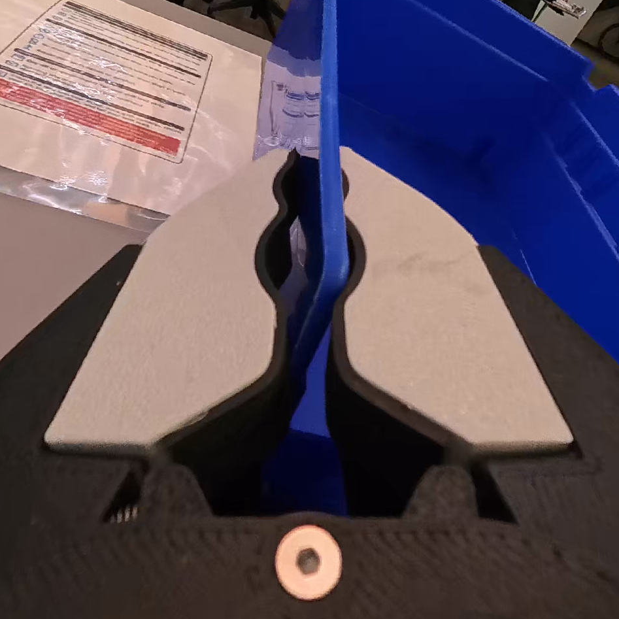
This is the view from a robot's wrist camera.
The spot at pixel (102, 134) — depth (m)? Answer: That's 0.298 m.
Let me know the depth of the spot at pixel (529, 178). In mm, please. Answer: Roughly 340 mm from the viewpoint.
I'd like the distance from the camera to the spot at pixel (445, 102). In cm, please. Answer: Its depth is about 34.1 cm.
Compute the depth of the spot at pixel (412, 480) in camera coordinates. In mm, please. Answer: Somewhere near 75 mm.
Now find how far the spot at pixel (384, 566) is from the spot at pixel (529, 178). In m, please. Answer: That's roughly 0.338 m.
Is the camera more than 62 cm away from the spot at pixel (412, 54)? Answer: no
